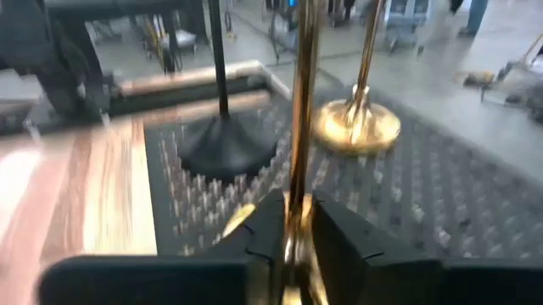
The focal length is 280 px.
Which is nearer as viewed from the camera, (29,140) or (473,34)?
(29,140)

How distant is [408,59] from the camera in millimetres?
3053

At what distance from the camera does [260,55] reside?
319.1 centimetres

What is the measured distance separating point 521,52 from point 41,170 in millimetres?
4357

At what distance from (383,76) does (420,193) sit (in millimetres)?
2834

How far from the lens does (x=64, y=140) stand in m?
0.438

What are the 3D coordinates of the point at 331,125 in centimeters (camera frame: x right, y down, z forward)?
(4.3, -2.0, 19.7)

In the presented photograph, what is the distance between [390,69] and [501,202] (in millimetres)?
3046

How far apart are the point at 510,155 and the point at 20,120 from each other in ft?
7.348

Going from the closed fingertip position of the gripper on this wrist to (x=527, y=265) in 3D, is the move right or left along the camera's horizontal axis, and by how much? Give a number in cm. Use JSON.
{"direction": "right", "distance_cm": 2.2}

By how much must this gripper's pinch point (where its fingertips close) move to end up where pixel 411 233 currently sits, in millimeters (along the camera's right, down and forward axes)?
(59, 21, 26)

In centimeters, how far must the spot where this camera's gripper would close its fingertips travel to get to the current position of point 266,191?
5.1

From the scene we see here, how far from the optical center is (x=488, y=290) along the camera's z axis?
36 mm

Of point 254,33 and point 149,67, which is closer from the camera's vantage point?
point 149,67

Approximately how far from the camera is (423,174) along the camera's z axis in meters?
0.169

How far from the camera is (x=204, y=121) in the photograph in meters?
0.190

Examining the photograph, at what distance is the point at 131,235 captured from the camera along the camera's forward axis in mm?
295

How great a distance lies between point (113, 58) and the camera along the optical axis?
3.042 meters

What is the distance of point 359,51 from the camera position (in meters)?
3.298

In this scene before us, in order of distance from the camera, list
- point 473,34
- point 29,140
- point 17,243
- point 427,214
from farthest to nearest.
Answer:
point 473,34, point 29,140, point 17,243, point 427,214

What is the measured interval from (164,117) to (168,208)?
38.6cm

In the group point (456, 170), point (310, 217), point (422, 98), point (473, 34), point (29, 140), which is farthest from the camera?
point (473, 34)

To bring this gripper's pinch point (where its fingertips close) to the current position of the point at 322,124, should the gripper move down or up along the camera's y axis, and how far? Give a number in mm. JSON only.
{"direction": "up", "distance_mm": 39}

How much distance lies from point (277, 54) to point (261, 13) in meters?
2.128

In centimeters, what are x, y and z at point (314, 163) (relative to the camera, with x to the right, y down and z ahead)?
(2.8, 0.7, 17.8)

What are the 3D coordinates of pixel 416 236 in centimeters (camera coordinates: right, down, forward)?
(7.1, 4.1, 13.3)

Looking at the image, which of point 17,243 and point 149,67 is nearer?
point 17,243
